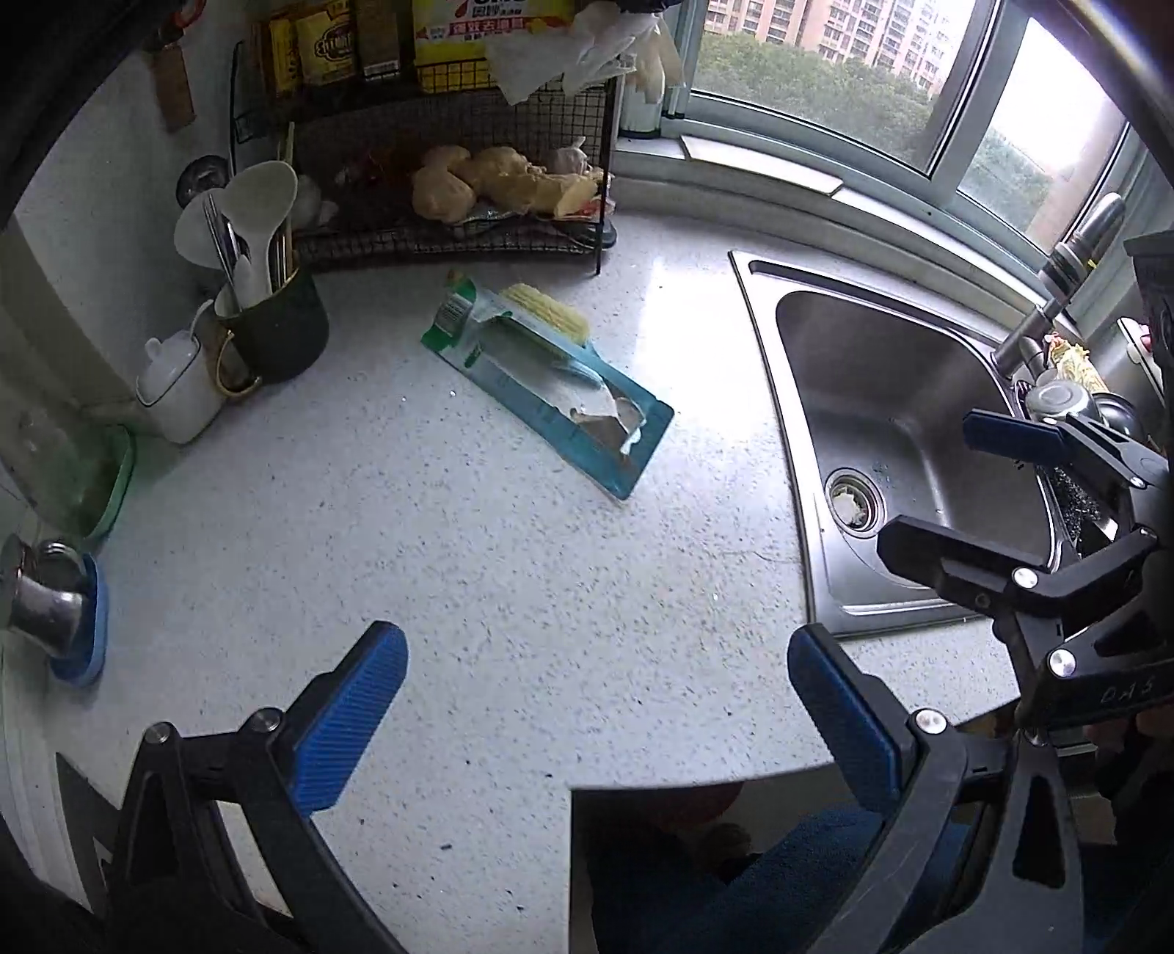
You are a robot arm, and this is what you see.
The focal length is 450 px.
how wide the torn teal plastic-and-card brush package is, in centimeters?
6.6
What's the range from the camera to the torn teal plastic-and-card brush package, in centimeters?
28.6
